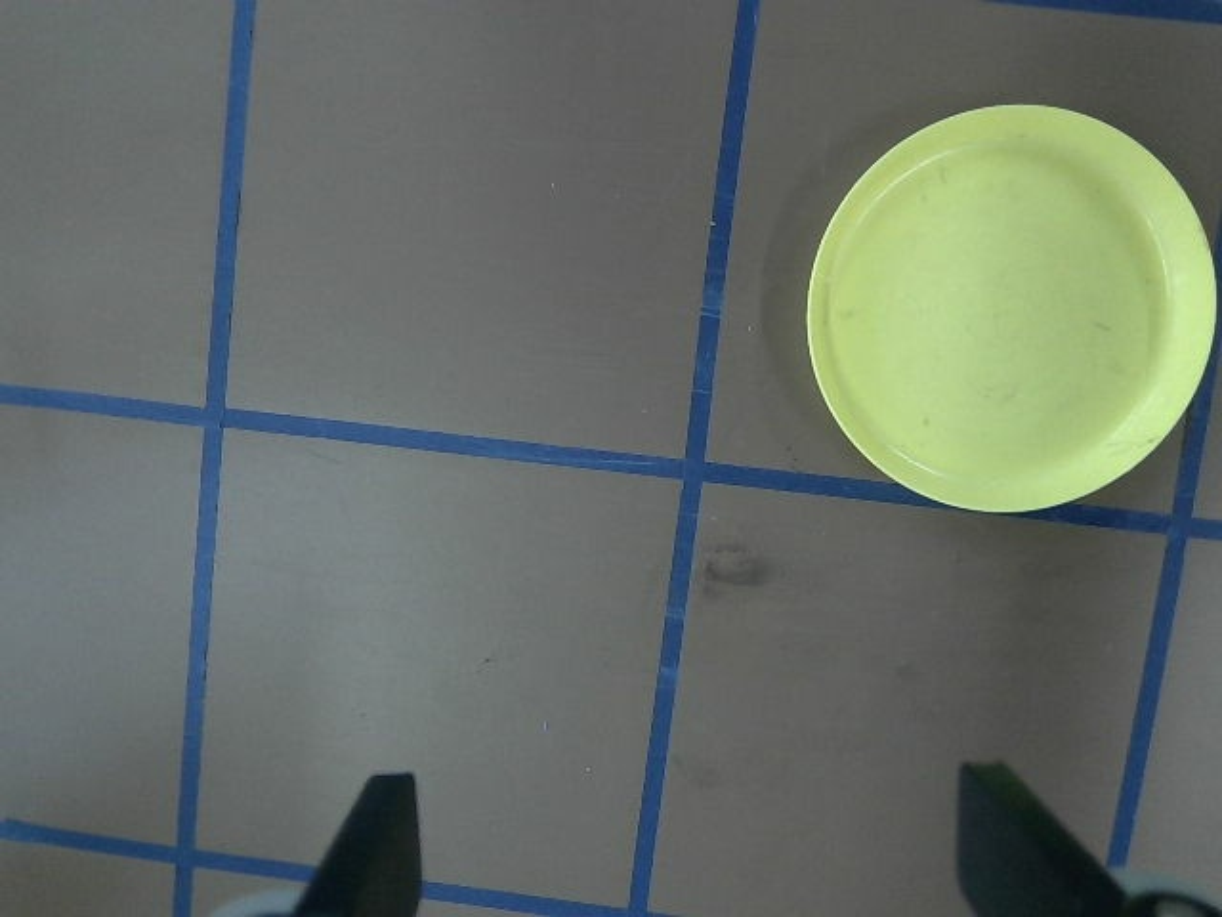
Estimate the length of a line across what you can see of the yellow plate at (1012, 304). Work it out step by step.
Physical span: about 18.5 cm
Opposite edges: (922, 130), (1100, 485)
Span in pixels = sqrt((1100 - 922)^2 + (485 - 130)^2) = 397 px
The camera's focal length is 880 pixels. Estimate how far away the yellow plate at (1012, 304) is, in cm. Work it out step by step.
Distance from the camera = focal length * physical span / span in pixels = 880 * 18.5 / 397 = 41.0 cm
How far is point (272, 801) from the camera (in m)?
0.47
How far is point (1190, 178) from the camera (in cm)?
41.1
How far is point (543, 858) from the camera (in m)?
0.46
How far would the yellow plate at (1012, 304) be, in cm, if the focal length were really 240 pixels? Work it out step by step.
Distance from the camera = focal length * physical span / span in pixels = 240 * 18.5 / 397 = 11.2 cm
